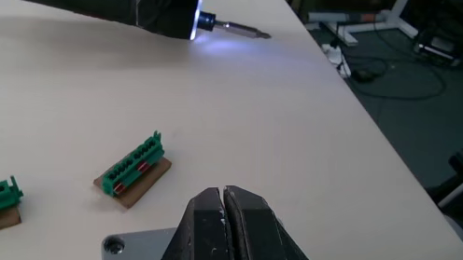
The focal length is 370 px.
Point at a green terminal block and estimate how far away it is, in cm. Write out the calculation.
Pixel: (147, 154)
Endpoints: (104, 191), (160, 142)
Span in pixels = sqrt((160 - 104)**2 + (191 - 142)**2) = 74 px
Real span ~ 4.3 cm
Depth = focal length * real span / span in pixels = 370 * 4.3 / 74 = 21.5 cm
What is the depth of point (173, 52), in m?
0.296
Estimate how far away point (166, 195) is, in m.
0.213
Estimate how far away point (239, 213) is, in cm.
7.6
